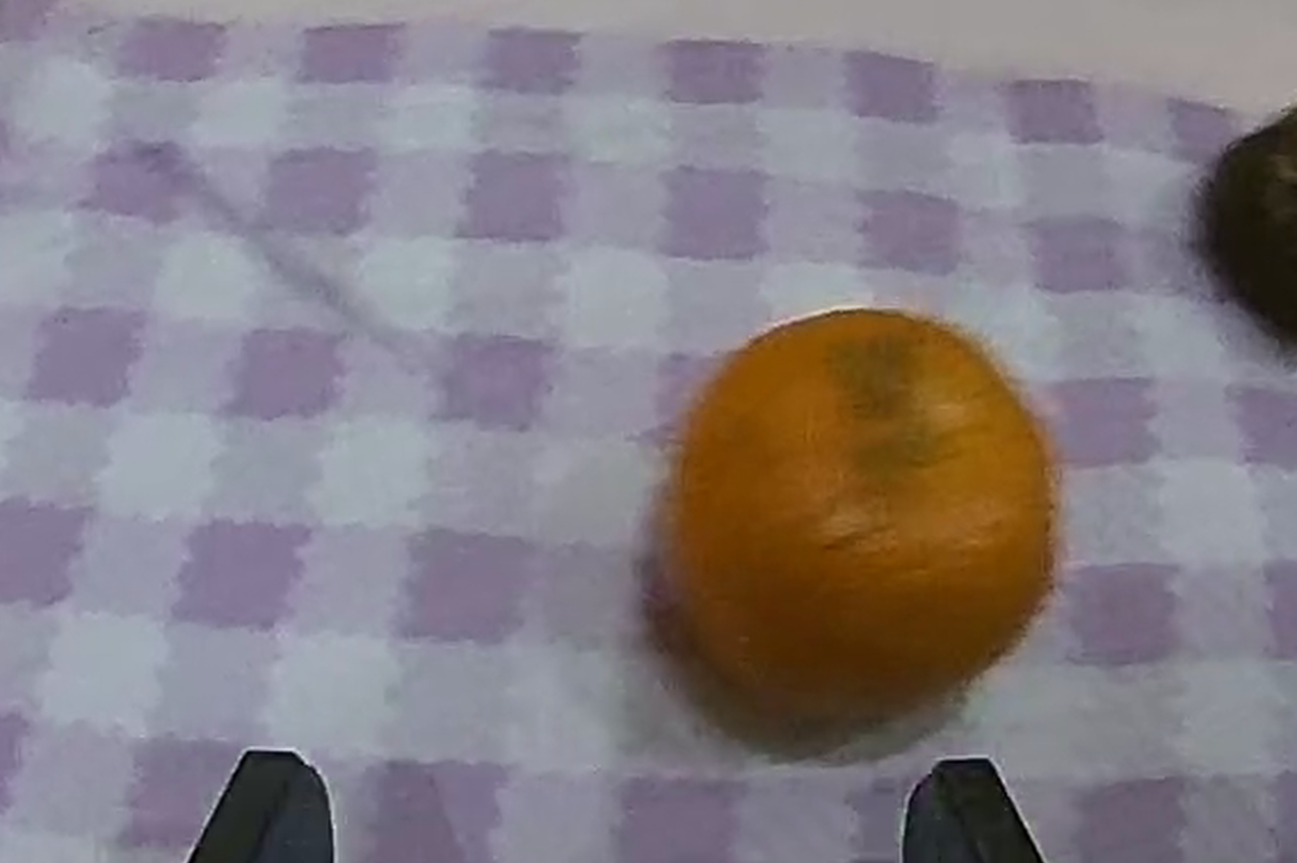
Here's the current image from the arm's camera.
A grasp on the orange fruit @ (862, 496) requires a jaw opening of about 39 millimetres.
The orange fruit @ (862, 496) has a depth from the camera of 129 millimetres.
